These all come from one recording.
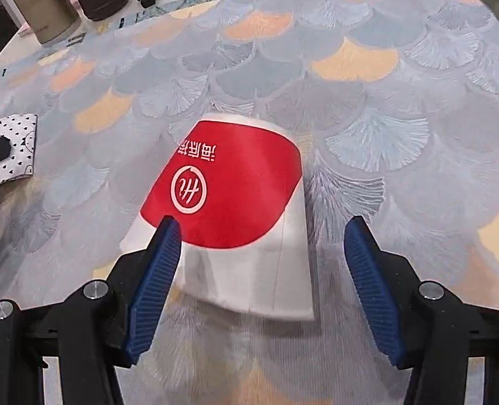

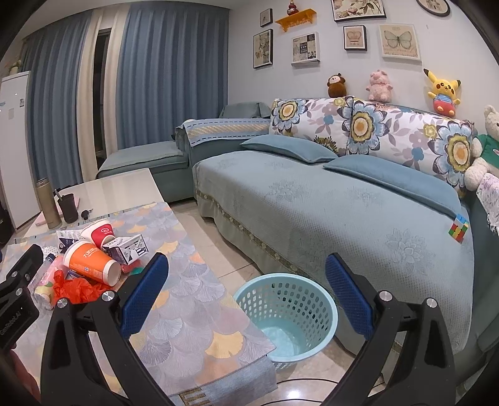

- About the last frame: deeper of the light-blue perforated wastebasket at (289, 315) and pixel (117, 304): The light-blue perforated wastebasket at (289, 315)
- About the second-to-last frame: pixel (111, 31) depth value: 12.8 inches
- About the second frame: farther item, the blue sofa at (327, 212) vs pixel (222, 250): Pixel (222, 250)
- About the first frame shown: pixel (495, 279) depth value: 4.6 inches
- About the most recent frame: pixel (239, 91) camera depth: 84.5 inches
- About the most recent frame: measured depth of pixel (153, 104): 75.3 inches
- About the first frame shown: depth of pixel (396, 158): 6.2 inches
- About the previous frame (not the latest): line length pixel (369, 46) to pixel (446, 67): 2.2 inches
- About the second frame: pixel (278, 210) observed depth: 24.6 inches
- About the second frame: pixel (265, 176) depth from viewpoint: 31.9 inches
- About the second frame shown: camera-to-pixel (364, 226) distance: 17.7 inches
